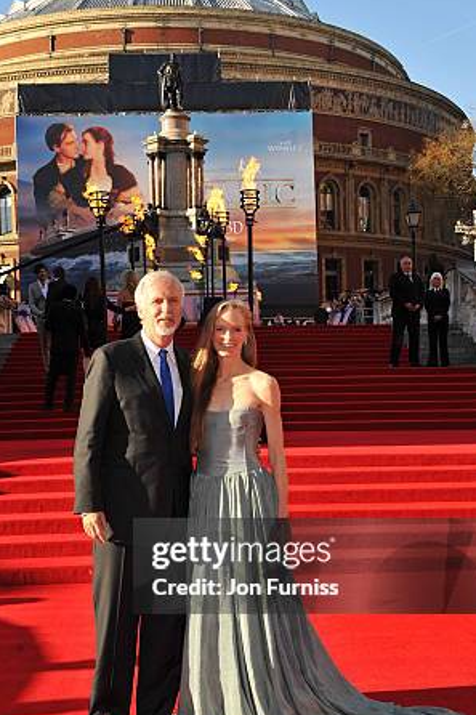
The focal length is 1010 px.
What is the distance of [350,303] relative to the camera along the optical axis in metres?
37.2

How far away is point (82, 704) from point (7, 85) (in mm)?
64881

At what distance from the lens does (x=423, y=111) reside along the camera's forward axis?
239 ft

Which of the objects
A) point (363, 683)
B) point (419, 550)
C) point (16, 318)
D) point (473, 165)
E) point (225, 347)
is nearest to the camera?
point (225, 347)

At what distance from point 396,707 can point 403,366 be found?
1240 centimetres

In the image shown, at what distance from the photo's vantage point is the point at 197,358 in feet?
14.5

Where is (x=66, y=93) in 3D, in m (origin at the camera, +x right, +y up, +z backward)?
(-9.21, 14.14, -54.85)

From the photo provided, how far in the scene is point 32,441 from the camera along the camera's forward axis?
11.9 metres

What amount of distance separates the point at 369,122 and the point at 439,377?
185 ft

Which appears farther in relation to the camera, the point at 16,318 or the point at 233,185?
the point at 233,185

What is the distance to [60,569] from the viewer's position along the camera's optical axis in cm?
765

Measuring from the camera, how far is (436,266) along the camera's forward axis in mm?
17170

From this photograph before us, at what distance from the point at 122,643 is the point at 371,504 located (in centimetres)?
490

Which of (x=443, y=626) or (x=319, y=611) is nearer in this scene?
(x=319, y=611)

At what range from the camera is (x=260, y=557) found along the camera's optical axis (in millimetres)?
4249

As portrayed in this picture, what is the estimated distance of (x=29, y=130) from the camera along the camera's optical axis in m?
51.8

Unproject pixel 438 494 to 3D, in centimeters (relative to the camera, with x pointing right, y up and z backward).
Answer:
(178, -122, -902)

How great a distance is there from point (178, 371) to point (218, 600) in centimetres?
100

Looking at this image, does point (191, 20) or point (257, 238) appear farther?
point (191, 20)

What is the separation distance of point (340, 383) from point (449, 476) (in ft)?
18.5

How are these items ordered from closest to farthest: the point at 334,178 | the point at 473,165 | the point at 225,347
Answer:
the point at 225,347, the point at 473,165, the point at 334,178

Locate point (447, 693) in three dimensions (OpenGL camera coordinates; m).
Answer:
(1.04, -1.66, -4.99)

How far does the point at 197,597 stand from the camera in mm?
4272
